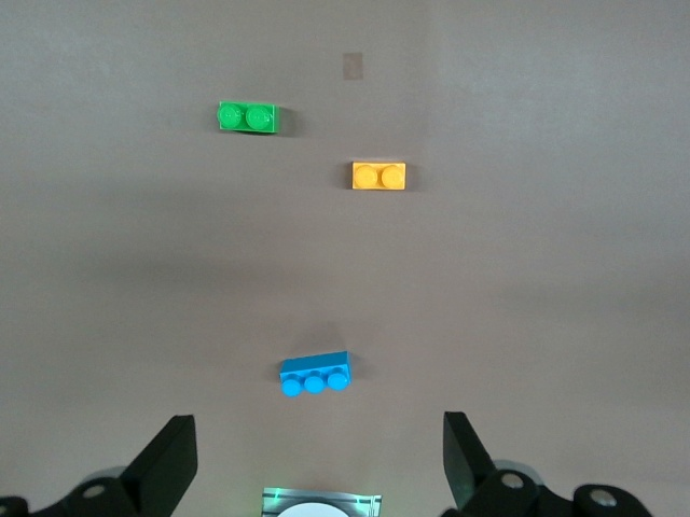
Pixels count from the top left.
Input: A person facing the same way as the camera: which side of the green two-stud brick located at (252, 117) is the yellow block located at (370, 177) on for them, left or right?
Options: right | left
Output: right
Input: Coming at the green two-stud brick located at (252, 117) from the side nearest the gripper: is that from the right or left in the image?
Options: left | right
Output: right
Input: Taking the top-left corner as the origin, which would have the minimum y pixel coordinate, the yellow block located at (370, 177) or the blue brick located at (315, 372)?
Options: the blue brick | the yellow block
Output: the yellow block
